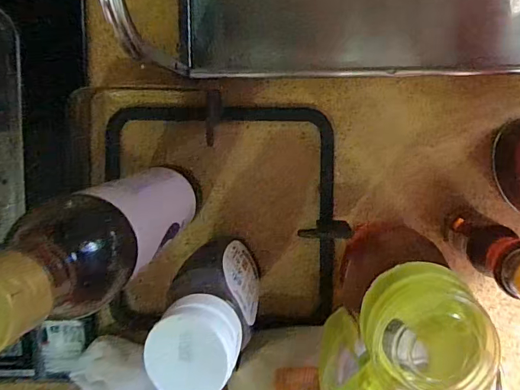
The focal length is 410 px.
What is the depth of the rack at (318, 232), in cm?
38.4
